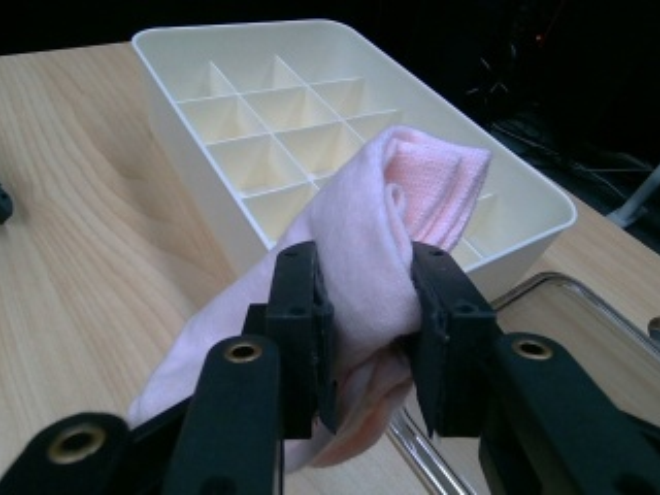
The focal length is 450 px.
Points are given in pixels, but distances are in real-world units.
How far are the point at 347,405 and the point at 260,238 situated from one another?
5.23 inches

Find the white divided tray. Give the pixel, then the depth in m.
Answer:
(543, 211), 0.298 m

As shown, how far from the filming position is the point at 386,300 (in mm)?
86

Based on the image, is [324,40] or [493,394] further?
[324,40]

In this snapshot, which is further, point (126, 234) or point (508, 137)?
point (508, 137)

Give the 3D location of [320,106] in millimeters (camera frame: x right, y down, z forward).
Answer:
(-8, -118, 374)

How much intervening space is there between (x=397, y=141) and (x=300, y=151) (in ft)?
0.83

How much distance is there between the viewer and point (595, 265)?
368 mm

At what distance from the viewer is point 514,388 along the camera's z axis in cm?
6.0

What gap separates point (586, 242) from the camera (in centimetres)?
38.7

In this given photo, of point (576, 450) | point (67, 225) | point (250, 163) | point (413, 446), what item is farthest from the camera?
point (250, 163)

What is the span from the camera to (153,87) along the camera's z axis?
30.7cm

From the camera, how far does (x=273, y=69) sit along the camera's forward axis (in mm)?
419

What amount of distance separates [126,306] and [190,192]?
10.3cm

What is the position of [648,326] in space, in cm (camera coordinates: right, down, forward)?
(24.0, 6.0, 34.0)

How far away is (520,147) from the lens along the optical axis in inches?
68.15

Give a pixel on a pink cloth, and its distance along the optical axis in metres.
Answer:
(380,225), 0.090 metres

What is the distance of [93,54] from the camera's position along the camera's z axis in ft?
1.49

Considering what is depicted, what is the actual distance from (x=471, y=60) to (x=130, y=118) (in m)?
1.52
